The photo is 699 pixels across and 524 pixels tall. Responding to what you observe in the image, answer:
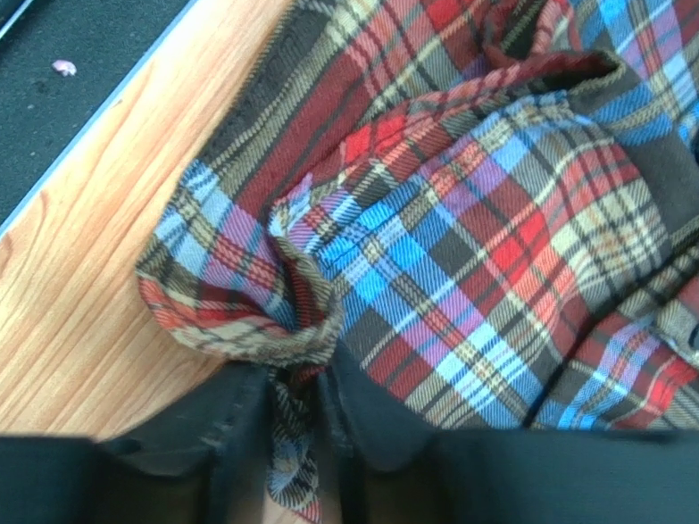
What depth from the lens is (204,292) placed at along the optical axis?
0.13 meters

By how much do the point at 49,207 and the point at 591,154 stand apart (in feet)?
0.45

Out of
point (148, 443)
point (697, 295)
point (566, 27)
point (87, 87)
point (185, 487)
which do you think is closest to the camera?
point (185, 487)

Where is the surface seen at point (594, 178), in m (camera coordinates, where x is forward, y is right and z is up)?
(0.164, 0.066, 0.023)

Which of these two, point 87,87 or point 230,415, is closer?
point 230,415

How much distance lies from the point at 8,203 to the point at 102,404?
0.05 meters

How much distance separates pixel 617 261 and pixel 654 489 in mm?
156

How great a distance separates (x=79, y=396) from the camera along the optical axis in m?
0.13

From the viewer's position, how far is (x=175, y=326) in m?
0.13

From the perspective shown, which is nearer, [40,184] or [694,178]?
[40,184]

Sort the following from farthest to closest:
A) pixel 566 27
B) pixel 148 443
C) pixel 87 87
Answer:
pixel 566 27
pixel 87 87
pixel 148 443

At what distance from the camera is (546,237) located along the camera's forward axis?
161mm

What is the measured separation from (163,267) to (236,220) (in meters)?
0.02

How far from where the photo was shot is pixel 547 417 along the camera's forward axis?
18.2cm

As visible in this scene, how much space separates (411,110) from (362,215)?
0.090ft

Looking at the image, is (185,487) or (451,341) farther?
(451,341)

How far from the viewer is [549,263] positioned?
165 millimetres

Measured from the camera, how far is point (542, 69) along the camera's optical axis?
0.15 m

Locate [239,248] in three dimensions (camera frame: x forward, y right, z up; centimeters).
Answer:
(13.0, -2.5, 0.3)

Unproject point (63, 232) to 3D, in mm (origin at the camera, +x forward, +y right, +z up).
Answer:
(117, -61, 6)

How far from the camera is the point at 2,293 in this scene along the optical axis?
115 millimetres

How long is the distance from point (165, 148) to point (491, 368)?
0.351ft

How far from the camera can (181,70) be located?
0.12 m
